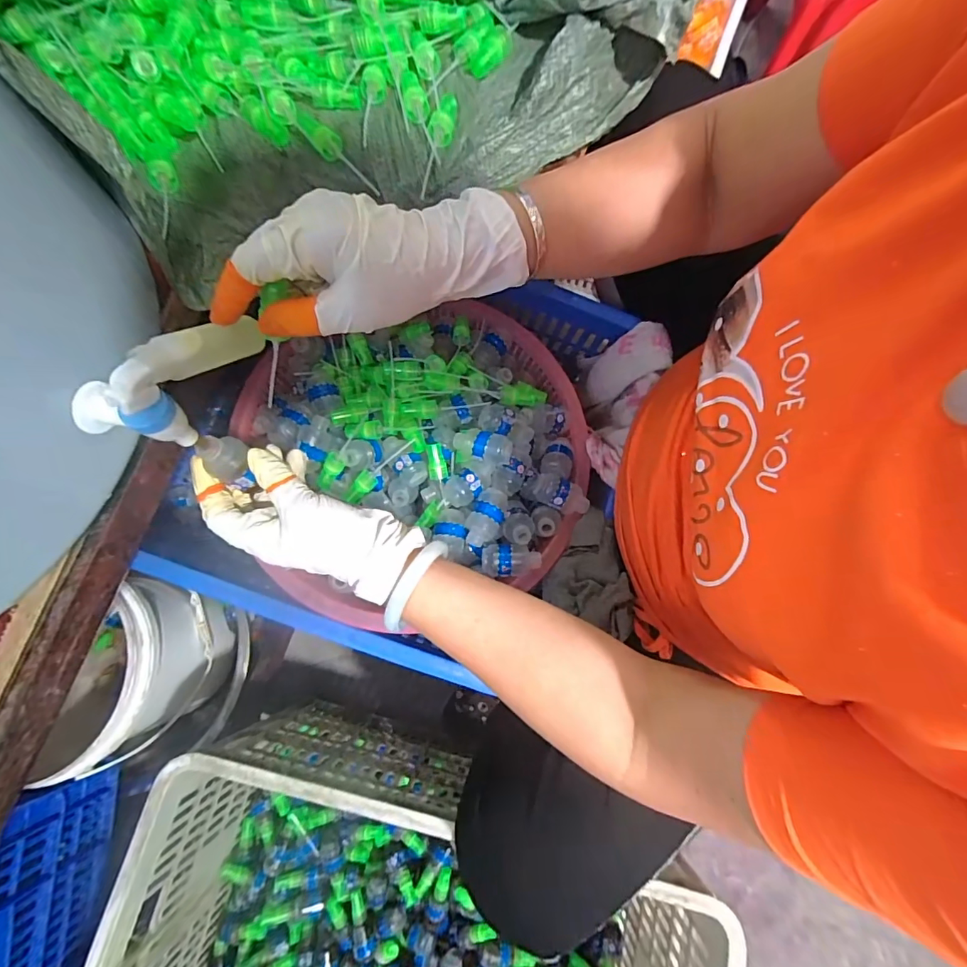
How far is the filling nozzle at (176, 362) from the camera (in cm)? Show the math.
Edge pixels: (91, 434), (251, 317)
True span ~ 11.1 cm
Span in pixels = sqrt((251 - 91)**2 + (434 - 317)**2) = 198 px
Focal length ~ 460 px
Depth = focal length * true span / span in pixels = 460 * 11.1 / 198 = 25.8 cm
